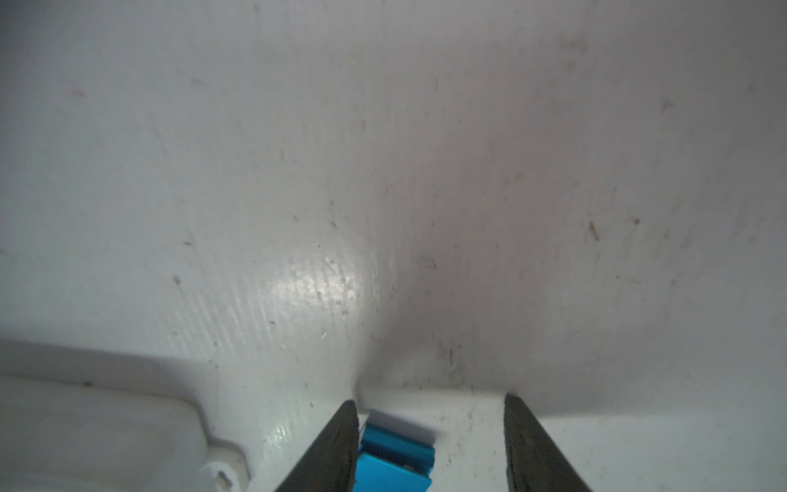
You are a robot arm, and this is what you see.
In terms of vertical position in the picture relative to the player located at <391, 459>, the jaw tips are further up.
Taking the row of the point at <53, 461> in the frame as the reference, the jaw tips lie above it.
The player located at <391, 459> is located 1.8 cm from the end effector's fingertips.
